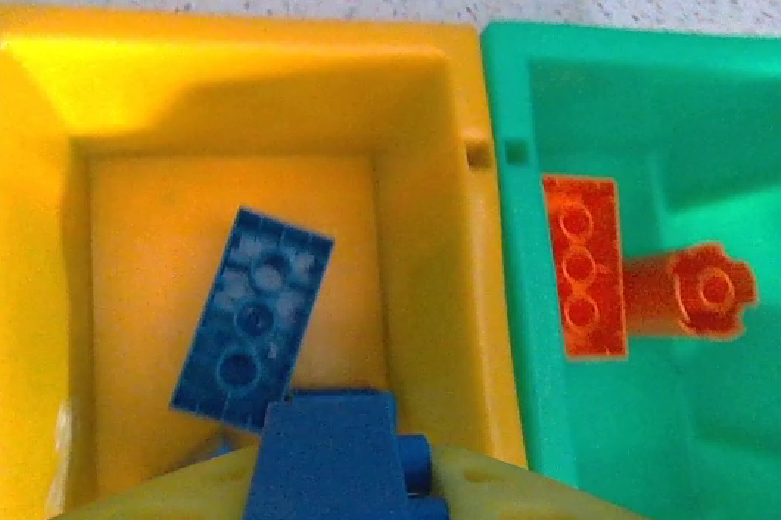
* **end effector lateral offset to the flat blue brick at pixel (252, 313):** 3.0 cm to the left.
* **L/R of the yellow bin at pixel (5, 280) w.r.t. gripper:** Left.
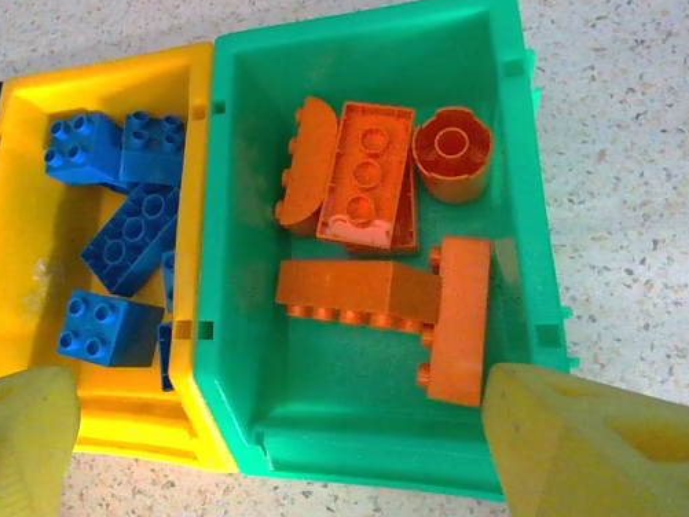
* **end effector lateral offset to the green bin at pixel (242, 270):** 1.3 cm to the left.
